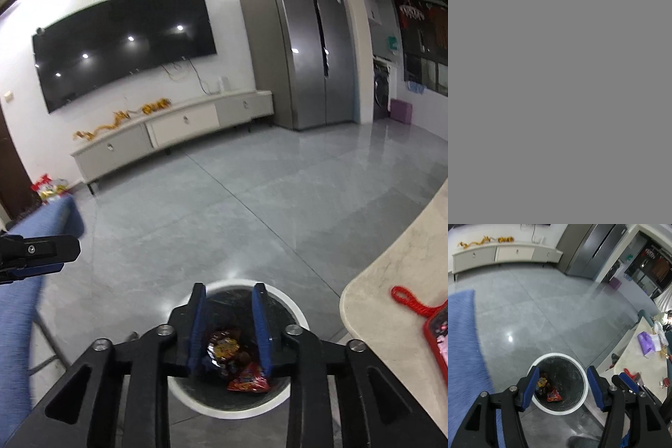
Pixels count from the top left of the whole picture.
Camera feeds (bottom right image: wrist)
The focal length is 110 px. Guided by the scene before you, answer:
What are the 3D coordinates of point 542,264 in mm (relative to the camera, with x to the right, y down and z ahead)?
(-346, -1410, 1700)

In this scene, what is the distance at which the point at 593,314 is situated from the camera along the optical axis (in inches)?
49.51

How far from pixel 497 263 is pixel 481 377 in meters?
1.80

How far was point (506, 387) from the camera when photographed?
483 mm

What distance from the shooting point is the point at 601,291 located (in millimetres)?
2033

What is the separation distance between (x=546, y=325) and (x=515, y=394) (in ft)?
2.59

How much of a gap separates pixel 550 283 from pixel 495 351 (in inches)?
44.42

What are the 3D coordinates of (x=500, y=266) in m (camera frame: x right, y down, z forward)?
(-0.920, -1.083, 1.171)

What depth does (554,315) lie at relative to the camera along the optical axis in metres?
0.96

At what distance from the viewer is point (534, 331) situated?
77.0cm

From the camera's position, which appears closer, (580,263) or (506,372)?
(506,372)

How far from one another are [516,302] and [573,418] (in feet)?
3.30

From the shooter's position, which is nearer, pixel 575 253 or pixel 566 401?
pixel 566 401

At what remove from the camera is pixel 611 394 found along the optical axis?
0.07 meters

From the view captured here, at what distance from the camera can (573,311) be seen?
3.664 feet

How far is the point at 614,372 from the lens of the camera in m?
0.29
